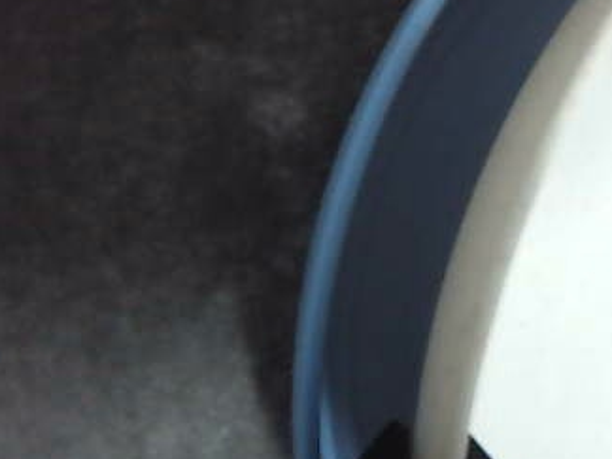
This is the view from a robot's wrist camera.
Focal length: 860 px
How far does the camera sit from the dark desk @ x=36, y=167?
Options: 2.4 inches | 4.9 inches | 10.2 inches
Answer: 4.9 inches
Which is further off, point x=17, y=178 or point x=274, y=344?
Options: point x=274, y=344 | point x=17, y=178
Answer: point x=274, y=344
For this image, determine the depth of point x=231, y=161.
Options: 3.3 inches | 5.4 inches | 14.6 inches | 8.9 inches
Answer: 5.4 inches
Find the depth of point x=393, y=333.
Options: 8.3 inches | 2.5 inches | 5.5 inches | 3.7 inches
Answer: 5.5 inches
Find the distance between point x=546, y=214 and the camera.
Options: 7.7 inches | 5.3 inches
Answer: 5.3 inches
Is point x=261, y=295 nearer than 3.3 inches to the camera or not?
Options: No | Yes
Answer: No
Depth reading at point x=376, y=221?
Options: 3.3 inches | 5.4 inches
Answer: 5.4 inches
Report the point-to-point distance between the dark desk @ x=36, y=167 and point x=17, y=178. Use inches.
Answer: 0.1 inches.
